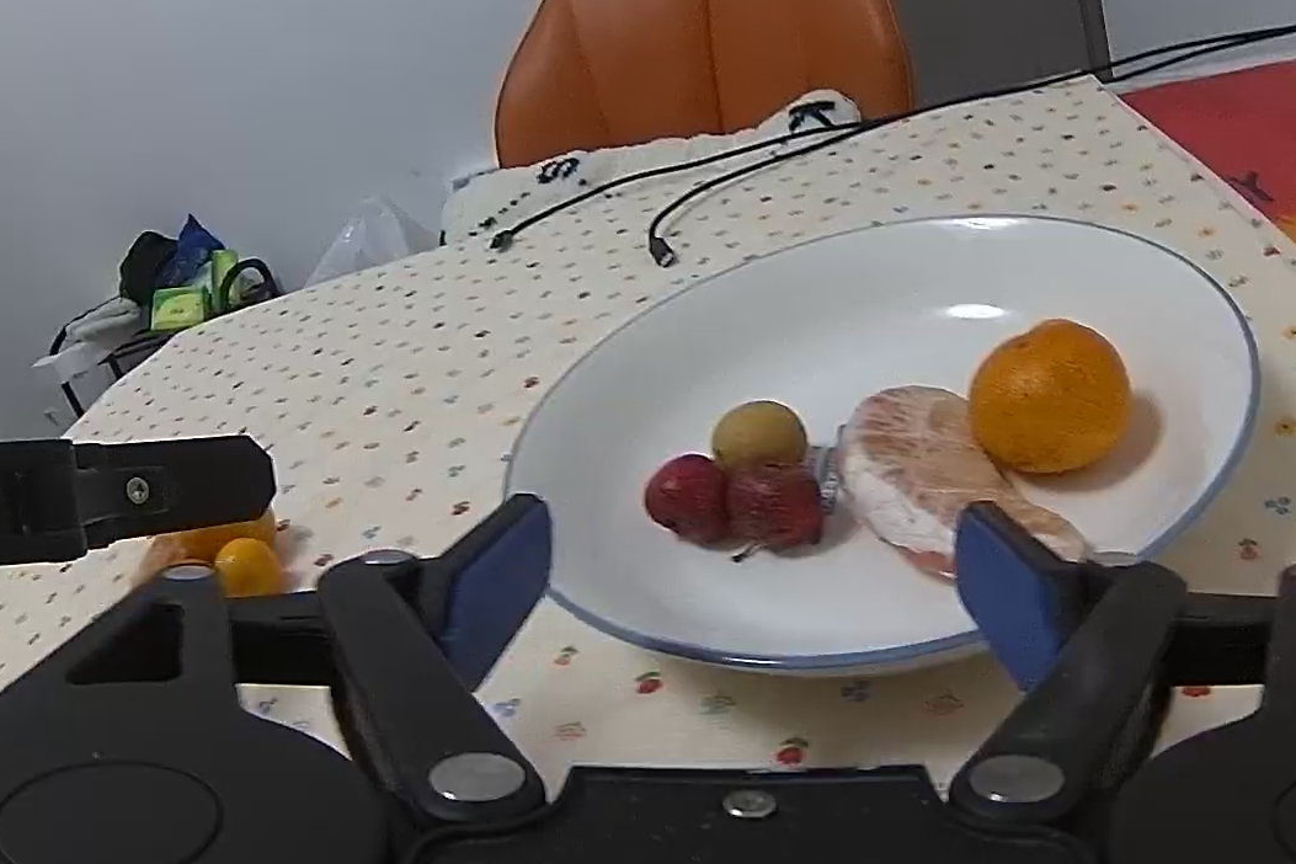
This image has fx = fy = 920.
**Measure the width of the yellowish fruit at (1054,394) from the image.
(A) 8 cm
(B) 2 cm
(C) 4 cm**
C

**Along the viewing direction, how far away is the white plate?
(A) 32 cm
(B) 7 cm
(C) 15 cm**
A

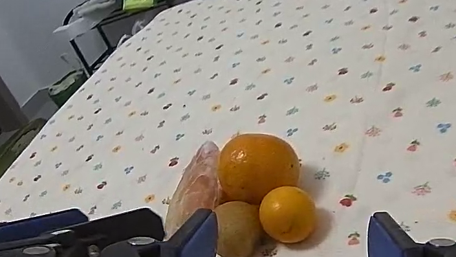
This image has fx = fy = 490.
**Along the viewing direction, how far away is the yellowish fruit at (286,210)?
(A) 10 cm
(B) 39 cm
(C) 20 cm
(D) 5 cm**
C

